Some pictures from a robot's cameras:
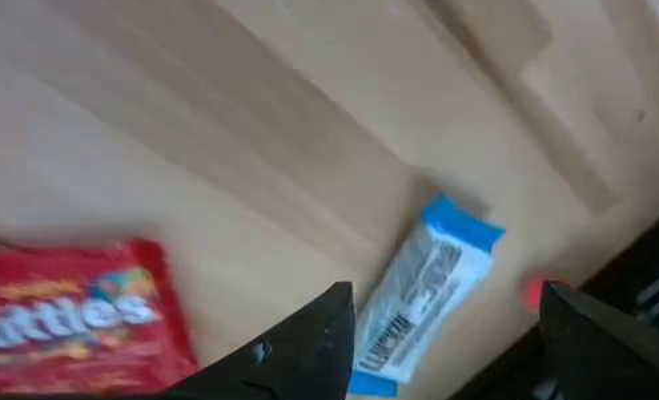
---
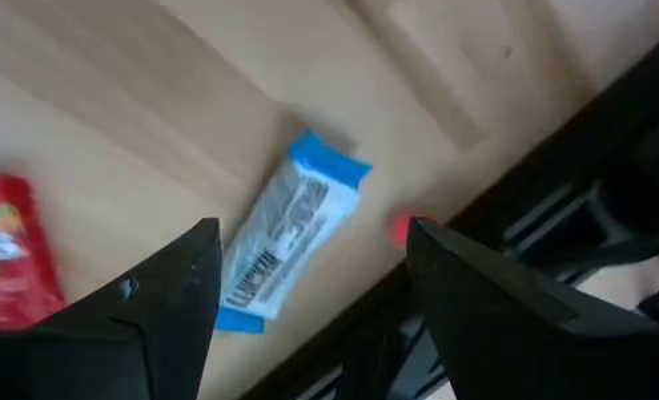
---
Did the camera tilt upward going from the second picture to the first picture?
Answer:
Yes.
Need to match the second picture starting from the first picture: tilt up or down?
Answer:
Down.
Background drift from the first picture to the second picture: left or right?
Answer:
Left.
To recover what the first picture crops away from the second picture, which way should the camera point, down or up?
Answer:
Down.
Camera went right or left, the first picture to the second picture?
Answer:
Right.
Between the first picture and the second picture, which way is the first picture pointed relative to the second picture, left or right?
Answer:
Left.
